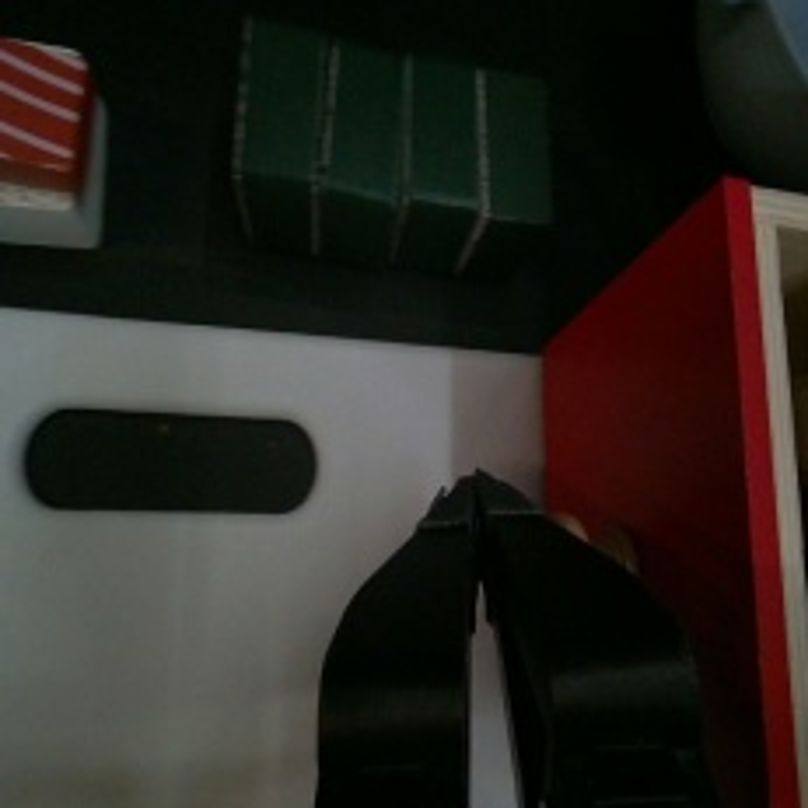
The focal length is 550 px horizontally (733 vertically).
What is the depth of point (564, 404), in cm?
18.1
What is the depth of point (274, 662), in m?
0.162
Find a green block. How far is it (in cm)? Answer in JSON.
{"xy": [285, 68], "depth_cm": 15.5}
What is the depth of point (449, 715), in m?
0.071
